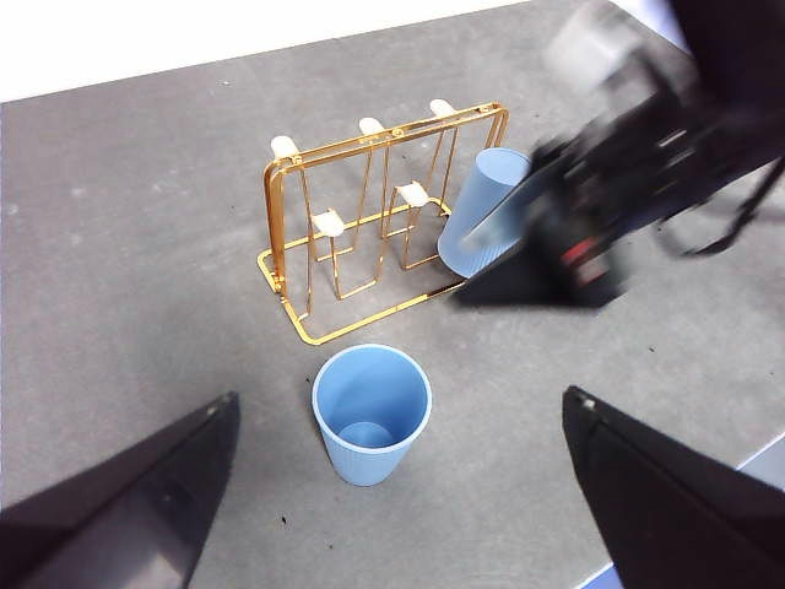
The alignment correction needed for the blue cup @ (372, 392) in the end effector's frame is 2.3 centimeters left and 15.5 centimeters down.
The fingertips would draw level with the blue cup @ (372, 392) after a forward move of 27.2 centimeters.
